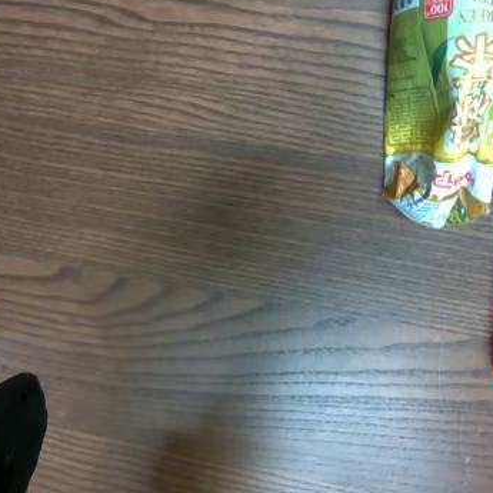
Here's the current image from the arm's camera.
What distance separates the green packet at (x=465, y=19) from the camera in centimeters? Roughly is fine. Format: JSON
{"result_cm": 19}
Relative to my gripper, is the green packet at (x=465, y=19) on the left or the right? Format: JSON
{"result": "right"}
